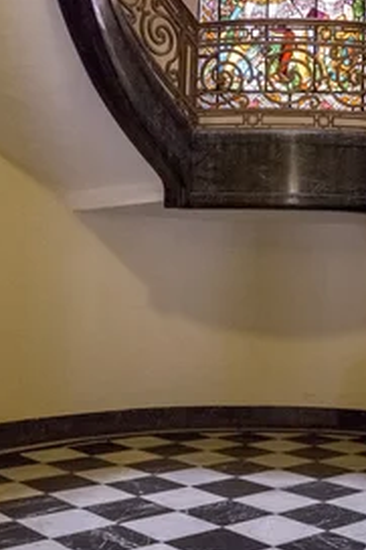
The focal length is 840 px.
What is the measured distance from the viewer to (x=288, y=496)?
4.95m

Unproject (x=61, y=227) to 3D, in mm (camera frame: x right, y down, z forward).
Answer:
(-882, -352, 6299)

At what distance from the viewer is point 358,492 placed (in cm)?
501

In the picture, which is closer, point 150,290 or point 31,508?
point 31,508

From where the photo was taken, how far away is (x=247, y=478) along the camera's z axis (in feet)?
17.6

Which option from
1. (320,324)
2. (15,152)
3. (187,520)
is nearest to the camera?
(187,520)

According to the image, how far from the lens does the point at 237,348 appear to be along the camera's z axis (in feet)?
23.0

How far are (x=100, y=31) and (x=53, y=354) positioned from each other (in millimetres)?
2616

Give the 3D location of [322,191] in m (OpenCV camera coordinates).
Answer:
(0.90, -0.54, 5.37)

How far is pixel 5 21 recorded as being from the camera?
4558mm

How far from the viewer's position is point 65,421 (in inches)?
253

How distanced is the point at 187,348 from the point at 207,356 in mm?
186

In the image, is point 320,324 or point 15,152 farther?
point 320,324

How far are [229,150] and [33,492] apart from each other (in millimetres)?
2396

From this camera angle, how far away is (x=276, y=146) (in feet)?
17.7

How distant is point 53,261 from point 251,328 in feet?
5.78

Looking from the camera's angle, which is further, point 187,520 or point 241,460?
point 241,460

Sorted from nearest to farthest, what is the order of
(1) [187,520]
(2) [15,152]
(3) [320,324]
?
(1) [187,520] < (2) [15,152] < (3) [320,324]

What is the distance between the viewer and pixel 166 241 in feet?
22.3

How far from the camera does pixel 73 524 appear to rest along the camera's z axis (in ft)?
14.5

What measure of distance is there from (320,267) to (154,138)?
2.28m

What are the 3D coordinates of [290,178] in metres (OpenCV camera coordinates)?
(0.70, -0.62, 5.41)

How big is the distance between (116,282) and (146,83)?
76.8 inches
